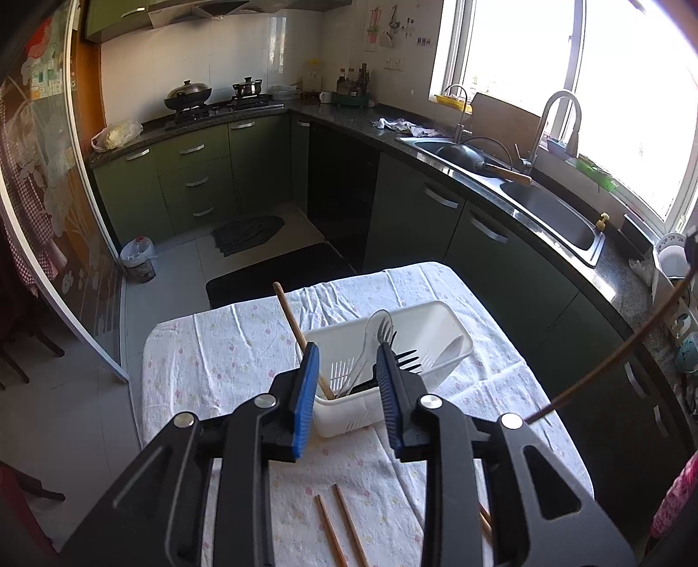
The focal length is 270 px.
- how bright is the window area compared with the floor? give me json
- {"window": "very bright, washed out", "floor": "dim"}
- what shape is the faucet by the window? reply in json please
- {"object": "faucet", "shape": "curved, like an upside-down u"}
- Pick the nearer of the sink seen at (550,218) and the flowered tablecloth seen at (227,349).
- the flowered tablecloth
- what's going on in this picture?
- a gripper with dark jaws is held over a cloth-covered table with a container of utensils on it, in a kitchen with green cabinets.
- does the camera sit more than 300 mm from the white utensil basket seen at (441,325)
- no
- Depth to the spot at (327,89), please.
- around 1690 mm
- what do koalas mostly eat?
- koalas mostly eat eucalyptus leaves.
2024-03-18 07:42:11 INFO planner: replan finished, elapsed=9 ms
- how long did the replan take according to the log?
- 9 ms
